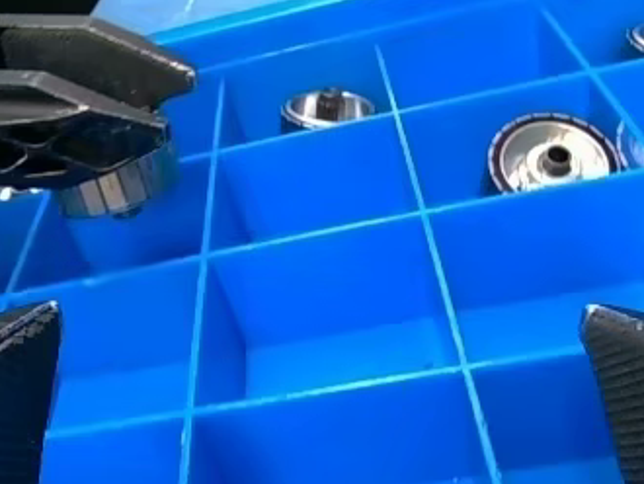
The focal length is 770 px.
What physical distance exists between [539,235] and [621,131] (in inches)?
1.54

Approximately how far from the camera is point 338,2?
0.255m

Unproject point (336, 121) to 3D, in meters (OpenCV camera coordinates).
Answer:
(0.004, -0.039, 0.250)

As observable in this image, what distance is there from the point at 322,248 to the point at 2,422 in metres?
0.123

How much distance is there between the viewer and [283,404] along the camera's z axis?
0.514ft

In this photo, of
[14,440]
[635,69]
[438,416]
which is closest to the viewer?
[14,440]

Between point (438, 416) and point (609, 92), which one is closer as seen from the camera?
point (438, 416)

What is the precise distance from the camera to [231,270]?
0.195 m

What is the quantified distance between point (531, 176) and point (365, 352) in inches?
2.50

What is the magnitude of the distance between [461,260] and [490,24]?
0.102 m

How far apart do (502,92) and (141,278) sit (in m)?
0.113

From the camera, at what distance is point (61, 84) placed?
16.7cm

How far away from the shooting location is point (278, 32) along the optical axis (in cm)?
25.8

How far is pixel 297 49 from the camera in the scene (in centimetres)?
26.1

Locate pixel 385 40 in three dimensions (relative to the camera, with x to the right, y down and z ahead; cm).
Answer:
(2.0, -6.7, 26.1)

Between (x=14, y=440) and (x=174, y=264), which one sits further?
(x=174, y=264)

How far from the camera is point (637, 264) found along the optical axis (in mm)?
196

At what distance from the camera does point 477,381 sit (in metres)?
0.155

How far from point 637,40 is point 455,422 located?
0.149 meters

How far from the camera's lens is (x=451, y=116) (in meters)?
0.225

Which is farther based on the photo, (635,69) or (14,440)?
(635,69)

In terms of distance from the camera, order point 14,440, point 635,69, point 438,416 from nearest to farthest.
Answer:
point 14,440 → point 438,416 → point 635,69

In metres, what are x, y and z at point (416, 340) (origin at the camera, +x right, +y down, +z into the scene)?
(0.024, 0.026, 0.202)
